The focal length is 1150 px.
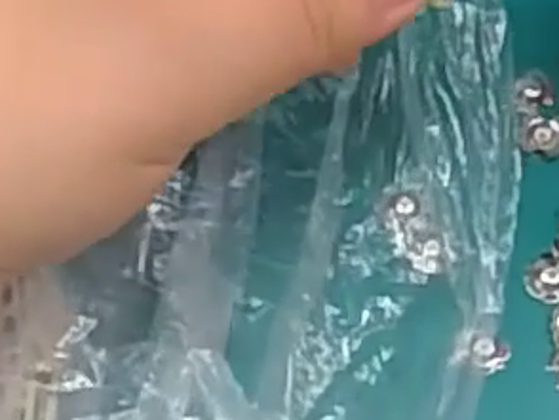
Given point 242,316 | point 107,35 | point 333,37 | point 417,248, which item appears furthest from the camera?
point 417,248

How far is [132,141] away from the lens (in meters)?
0.165

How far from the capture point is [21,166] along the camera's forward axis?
0.161 m

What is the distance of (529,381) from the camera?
23.2 centimetres

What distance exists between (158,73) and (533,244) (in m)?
0.107

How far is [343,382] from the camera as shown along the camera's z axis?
23.1cm

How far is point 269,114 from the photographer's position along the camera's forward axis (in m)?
0.247

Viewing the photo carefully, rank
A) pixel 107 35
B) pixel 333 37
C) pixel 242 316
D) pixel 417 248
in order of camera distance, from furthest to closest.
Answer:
pixel 417 248, pixel 242 316, pixel 333 37, pixel 107 35

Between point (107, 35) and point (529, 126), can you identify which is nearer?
point (107, 35)

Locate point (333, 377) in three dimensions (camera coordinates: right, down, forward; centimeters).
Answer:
(1.1, 3.4, 23.2)

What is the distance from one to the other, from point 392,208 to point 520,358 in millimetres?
41

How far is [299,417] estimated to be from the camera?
22.9cm

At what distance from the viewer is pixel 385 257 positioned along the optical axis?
0.789ft

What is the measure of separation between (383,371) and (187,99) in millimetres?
85

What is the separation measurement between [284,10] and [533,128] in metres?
0.089

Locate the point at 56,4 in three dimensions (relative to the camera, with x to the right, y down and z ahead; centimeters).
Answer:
(-3.1, -2.8, 16.0)

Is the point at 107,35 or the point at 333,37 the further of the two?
the point at 333,37

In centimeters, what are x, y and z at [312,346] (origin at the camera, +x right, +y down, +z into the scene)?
(0.7, 2.8, 23.4)

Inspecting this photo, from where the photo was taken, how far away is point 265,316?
8.66 inches

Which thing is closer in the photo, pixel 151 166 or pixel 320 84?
pixel 151 166

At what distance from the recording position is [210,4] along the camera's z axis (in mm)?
172
